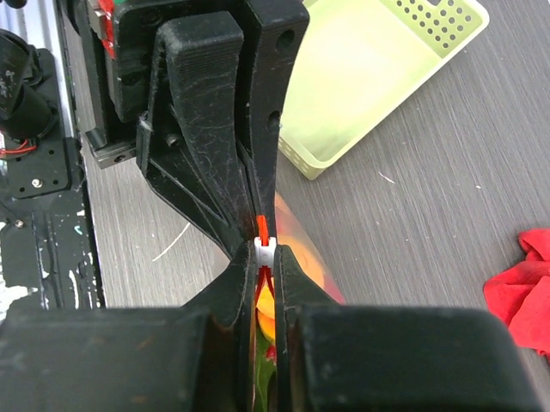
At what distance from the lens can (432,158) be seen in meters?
0.447

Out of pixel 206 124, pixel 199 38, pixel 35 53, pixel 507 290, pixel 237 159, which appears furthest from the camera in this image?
pixel 35 53

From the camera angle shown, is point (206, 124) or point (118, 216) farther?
point (118, 216)

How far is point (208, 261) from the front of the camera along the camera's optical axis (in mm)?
408

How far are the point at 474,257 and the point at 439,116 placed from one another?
0.194 meters

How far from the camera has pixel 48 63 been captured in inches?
17.50

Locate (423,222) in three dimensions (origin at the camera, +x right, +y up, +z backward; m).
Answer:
(0.195, -0.016, -0.429)

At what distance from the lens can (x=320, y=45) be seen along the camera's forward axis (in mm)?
470

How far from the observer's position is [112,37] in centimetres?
9.3

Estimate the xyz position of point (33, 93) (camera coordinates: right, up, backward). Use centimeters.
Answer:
(-27.5, 13.5, -38.6)

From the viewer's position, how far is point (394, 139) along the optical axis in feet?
1.476

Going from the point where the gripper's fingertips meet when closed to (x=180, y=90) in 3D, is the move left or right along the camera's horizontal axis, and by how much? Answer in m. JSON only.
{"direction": "left", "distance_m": 0.024}

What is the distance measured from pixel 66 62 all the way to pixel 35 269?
27.8 cm

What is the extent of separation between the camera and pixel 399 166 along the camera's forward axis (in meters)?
0.442

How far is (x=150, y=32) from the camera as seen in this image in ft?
0.306

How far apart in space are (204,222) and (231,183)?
0.152 feet

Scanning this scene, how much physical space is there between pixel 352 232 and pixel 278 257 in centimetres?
31.5

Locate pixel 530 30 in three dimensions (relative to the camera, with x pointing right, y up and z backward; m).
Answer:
(0.384, 0.265, -0.494)

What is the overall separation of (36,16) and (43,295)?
0.379 meters

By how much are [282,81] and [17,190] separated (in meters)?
0.423

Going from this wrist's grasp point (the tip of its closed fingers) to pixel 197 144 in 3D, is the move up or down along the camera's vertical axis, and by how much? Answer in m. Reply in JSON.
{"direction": "up", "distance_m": 0.040}

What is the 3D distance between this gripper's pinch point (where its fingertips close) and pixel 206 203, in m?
0.035

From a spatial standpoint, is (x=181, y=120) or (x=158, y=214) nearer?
(x=181, y=120)

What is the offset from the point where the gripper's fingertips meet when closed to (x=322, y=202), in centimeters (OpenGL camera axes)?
(6.8, 2.8, -27.9)

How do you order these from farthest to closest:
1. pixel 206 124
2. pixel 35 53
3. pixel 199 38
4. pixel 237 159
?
pixel 35 53, pixel 237 159, pixel 206 124, pixel 199 38

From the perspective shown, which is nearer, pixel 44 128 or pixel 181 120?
pixel 181 120

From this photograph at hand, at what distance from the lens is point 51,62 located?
1.462 feet
